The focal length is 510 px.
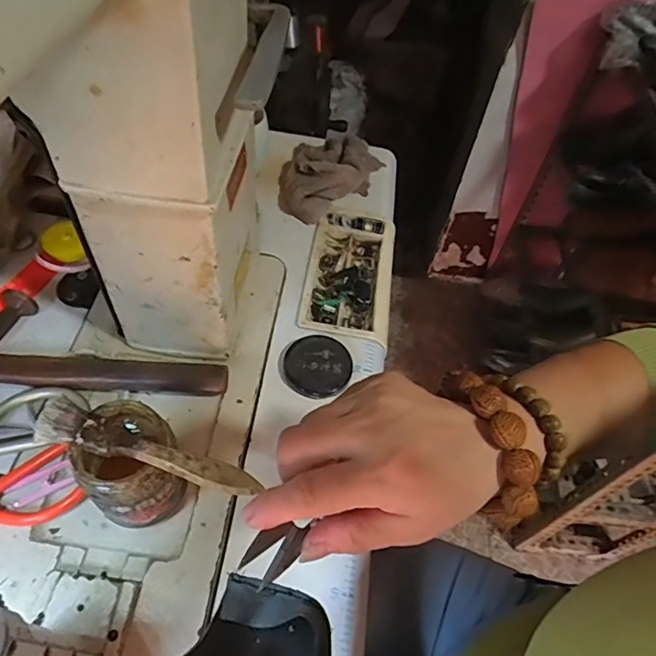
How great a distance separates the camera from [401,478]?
0.721 ft

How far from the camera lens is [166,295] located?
0.41 metres

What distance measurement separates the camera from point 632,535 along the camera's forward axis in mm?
1050

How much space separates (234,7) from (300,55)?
70.9 cm

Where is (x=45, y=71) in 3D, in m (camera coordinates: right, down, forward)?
(-0.147, -0.133, 0.267)

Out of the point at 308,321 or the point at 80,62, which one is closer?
the point at 80,62

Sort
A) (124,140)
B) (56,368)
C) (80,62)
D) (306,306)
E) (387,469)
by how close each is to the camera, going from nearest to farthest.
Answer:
(387,469), (80,62), (124,140), (56,368), (306,306)

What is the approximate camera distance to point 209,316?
43.3 centimetres

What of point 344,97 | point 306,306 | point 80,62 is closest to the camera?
point 80,62

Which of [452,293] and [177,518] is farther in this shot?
[452,293]

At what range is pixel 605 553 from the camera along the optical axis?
1.09m

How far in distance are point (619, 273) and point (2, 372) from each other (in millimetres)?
860

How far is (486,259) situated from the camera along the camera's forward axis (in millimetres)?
1474

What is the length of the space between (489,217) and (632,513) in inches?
30.69

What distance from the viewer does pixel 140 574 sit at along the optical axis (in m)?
0.37

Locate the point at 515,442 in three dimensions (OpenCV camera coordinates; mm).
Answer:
(91, 56, 248)

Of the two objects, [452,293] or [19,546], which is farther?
[452,293]

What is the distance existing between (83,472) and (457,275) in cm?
135.6

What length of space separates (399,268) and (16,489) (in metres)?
1.36

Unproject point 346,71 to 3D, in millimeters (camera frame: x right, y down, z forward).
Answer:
(62, -868, 1740)

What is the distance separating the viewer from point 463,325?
1435 millimetres

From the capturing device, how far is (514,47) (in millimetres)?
987

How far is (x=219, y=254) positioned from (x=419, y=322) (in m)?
1.15
